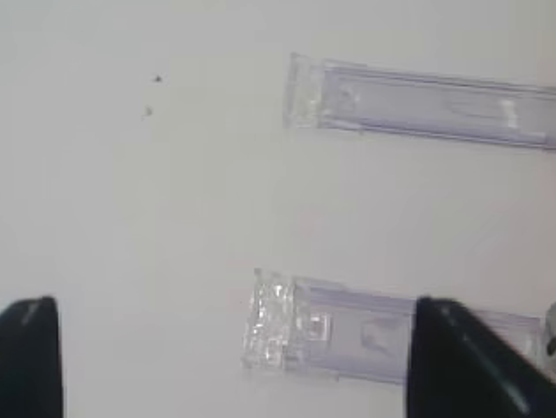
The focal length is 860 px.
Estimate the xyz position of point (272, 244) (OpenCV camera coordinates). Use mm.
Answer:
(-2, 14, 357)

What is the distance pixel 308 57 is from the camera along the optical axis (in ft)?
1.340

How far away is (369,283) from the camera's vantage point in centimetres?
34.8

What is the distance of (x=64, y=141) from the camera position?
38.4cm

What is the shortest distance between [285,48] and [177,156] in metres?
0.079

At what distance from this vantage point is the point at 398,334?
0.336 meters

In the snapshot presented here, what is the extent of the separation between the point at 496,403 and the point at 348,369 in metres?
0.241

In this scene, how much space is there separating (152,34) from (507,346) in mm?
340

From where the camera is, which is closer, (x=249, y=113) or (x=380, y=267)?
(x=380, y=267)

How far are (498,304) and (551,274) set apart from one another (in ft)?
0.084

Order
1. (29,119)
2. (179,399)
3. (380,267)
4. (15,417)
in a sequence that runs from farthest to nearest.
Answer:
(29,119), (380,267), (179,399), (15,417)

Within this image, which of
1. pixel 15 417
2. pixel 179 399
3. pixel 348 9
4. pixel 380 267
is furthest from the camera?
pixel 348 9

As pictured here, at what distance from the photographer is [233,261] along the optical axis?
35.2cm

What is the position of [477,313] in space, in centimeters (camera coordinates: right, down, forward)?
(7.5, 3.9, 34.0)

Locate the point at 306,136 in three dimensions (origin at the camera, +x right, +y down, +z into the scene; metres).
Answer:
(0.013, -0.032, 0.385)

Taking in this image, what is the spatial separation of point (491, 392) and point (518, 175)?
29.3 centimetres

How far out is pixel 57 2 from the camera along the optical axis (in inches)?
16.92

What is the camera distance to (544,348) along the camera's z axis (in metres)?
0.316

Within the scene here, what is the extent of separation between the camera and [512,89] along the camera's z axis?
397 millimetres

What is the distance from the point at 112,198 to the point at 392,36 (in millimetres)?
156

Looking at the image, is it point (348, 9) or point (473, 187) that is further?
point (348, 9)

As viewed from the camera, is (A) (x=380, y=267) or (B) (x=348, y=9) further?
(B) (x=348, y=9)

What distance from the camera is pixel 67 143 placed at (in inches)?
15.11
